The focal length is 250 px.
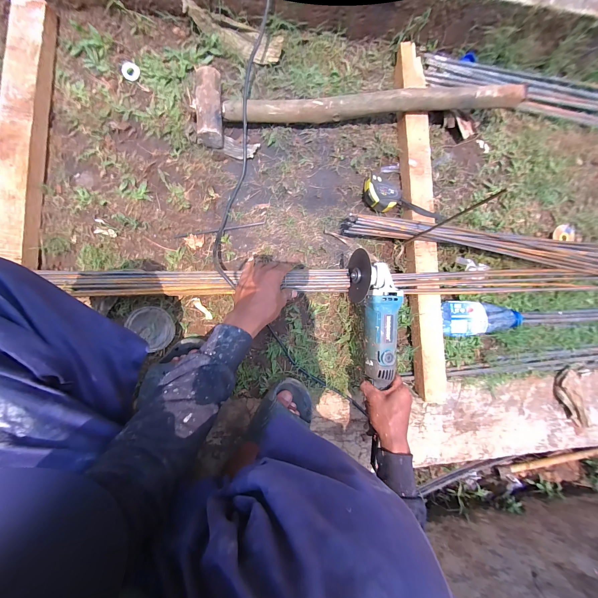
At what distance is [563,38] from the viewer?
563mm

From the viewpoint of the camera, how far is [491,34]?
55.1 cm

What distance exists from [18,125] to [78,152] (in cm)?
8.4

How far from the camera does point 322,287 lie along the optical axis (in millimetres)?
489

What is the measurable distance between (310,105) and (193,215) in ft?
1.056

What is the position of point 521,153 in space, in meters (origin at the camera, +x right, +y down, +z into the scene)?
(0.550, -0.360, 0.621)

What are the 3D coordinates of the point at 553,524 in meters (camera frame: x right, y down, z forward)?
(1.081, 0.959, 1.065)

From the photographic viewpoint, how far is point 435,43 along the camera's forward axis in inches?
22.75

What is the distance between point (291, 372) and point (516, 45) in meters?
0.897

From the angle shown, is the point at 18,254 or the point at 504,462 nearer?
the point at 18,254

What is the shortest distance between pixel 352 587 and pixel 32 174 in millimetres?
725

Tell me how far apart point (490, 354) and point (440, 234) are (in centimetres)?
33.0

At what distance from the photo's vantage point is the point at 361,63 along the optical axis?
565 millimetres

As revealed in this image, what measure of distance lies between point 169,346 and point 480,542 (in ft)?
4.482

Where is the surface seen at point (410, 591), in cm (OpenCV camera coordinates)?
(5.8, 15.0, 12.9)

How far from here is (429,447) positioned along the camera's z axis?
58.4cm

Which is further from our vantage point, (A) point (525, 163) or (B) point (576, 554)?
(B) point (576, 554)

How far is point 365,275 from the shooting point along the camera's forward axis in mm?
435

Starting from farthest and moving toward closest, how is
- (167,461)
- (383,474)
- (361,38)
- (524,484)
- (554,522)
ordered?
1. (524,484)
2. (554,522)
3. (361,38)
4. (383,474)
5. (167,461)

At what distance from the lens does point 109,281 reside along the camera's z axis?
0.452 meters

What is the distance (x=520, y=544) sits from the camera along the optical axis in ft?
3.154

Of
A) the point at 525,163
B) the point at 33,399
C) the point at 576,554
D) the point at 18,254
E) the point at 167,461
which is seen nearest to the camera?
the point at 33,399

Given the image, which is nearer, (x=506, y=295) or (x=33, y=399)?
(x=33, y=399)
